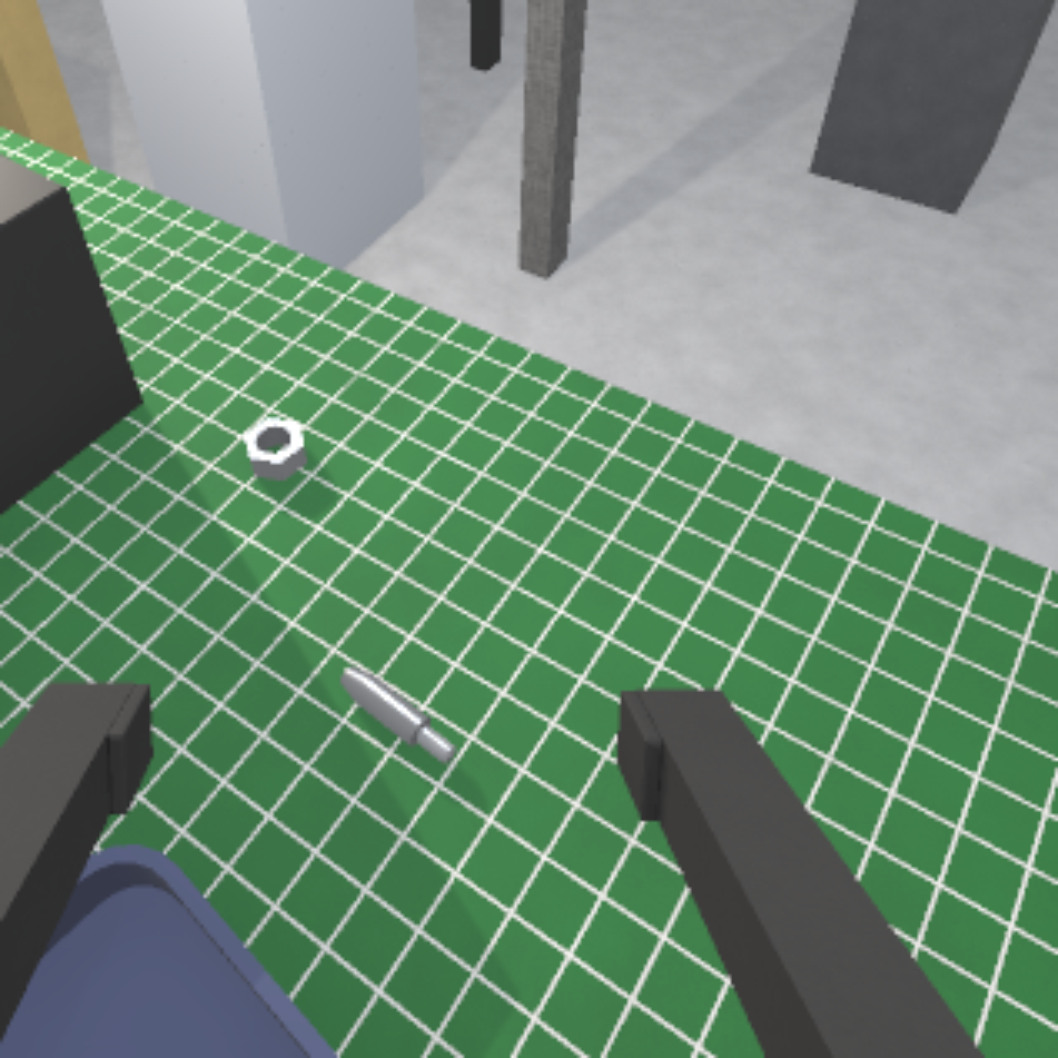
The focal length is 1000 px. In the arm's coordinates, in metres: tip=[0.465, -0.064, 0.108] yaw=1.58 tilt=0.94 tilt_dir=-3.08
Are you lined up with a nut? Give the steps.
Nut: pixel (272, 438)
Spot straight below the gripper: (420, 953)
Error right in the image ≈ -0.050 m
Error up in the image ≈ 0.167 m
Image right, in the arm's axes = (cos(yaw), sin(yaw)) = (cos(1.58), sin(1.58)) = (-0.009, 1.000)
Image up, in the arm's axes = (-sin(yaw), cos(yaw)) = (-1.000, -0.009)
Move = error right × image right + error up × image up = -0.050 × (-0.009, 1.000) + 0.167 × (-1.000, -0.009) = (-0.167, -0.052) m
New position = tip + move = (0.465, -0.064) + (-0.167, -0.052) = (0.298, -0.116) m
Length of the move = √((-0.167)² + (-0.052)²) = 0.175 m
Lined up (within 0.02 m)? 0.175 ≥ 0.02, so no
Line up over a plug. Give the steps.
Plug: pixel (395, 712)
Spot straight below the gripper: (420, 953)
Error right in the image ≈ -0.005 m
Error up in the image ≈ 0.059 m
Image right, in the arm's axes = (cos(yaw), sin(yaw)) = (cos(1.58), sin(1.58)) = (-0.009, 1.000)
Image up, in the arm's axes = (-sin(yaw), cos(yaw)) = (-1.000, -0.009)
Move = error right × image right + error up × image up = -0.005 × (-0.009, 1.000) + 0.059 × (-1.000, -0.009) = (-0.059, -0.006) m
New position = tip + move = (0.465, -0.064) + (-0.059, -0.006) = (0.406, -0.070) m
Length of the move = √((-0.059)² + (-0.006)²) = 0.059 m
Already lined up (within 0.02 m)? 0.059 ≥ 0.02, so no
